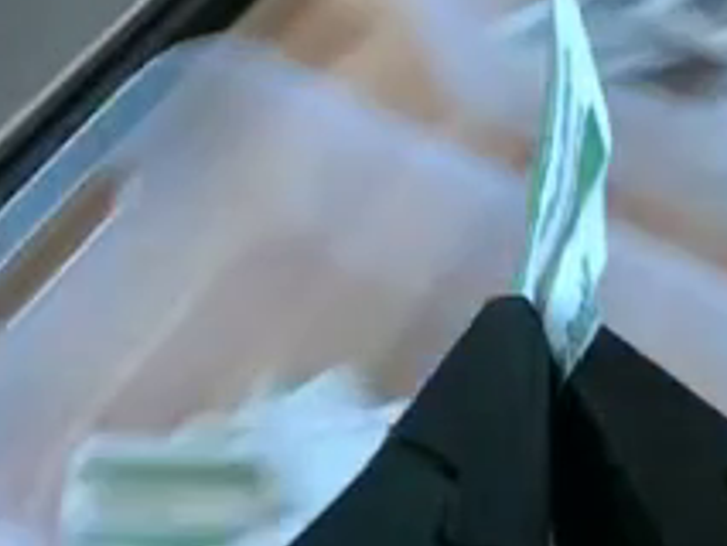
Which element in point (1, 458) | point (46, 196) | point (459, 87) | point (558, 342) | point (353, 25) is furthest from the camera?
point (353, 25)

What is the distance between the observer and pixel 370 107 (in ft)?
1.270

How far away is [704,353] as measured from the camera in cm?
32.3

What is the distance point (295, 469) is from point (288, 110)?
0.452ft

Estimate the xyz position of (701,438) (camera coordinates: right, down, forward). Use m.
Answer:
(0.024, 0.011, 0.077)

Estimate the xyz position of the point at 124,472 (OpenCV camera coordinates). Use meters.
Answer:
(-0.066, 0.055, 0.322)

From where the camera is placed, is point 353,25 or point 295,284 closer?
point 295,284

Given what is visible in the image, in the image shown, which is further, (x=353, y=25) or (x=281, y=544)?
(x=353, y=25)

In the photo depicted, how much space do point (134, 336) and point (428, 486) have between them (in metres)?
0.297

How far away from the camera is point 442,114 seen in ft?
1.246

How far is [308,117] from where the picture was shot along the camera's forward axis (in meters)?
0.389

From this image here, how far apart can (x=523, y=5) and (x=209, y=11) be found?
0.115 metres

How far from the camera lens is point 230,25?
414mm

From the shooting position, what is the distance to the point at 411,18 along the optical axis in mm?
401

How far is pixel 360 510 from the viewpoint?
6.8 centimetres

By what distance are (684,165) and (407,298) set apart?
9.7 centimetres

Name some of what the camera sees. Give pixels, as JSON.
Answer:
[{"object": "long pale strip packet", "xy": [564, 185]}]

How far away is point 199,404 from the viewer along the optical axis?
1.125 feet
